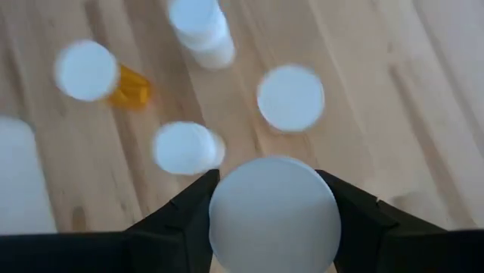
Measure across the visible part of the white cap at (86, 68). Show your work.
Physical size ≈ 4.4 cm
Edges: (75, 98), (97, 43)
Size in the image = √((97 − 75)² + (98 − 43)²) = 59 px
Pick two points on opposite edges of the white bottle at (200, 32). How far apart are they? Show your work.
Physical size ≈ 3.8 cm
Edges: (181, 42), (226, 21)
Size in the image = √((226 − 181)² + (42 − 21)²) = 50 px
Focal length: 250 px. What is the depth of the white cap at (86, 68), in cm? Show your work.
Depth = focal length × physical size ÷ size in the image = 250 × 4.4 ÷ 59 = 18.6 cm
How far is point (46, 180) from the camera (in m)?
0.249
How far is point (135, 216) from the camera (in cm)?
23.7
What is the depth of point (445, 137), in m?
0.213
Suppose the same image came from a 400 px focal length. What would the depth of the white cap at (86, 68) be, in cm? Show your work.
Depth = focal length × physical size ÷ size in the image = 400 × 4.4 ÷ 59 = 29.8 cm
